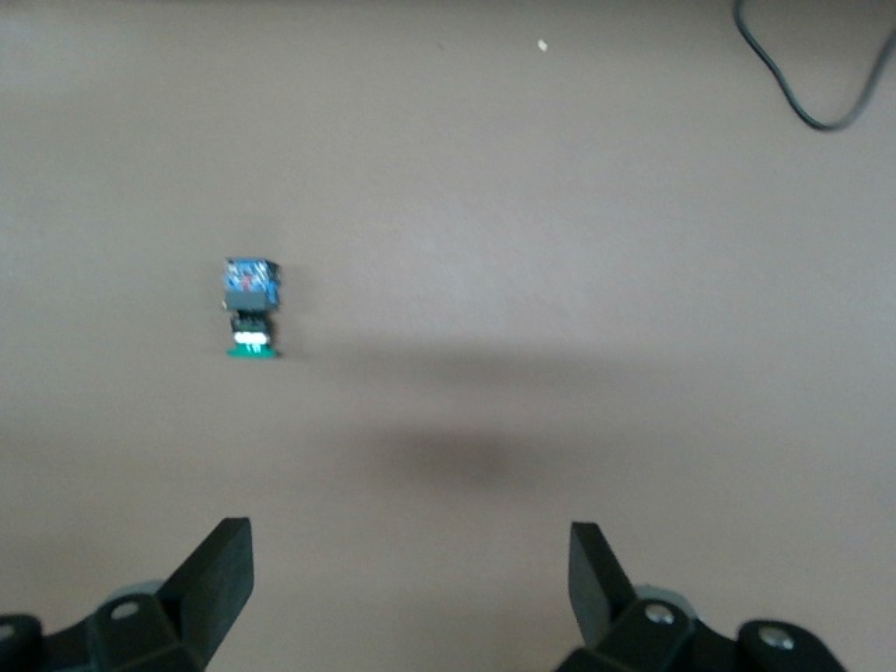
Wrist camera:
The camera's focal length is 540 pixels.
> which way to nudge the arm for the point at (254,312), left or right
left
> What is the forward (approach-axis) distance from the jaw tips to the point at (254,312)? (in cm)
27.7
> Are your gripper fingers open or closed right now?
Your gripper fingers are open, with a wide gap between them.
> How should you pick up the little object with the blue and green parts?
Centre your gripper over it, then close your fingers gently on its sides.
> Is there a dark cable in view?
Yes, there is.
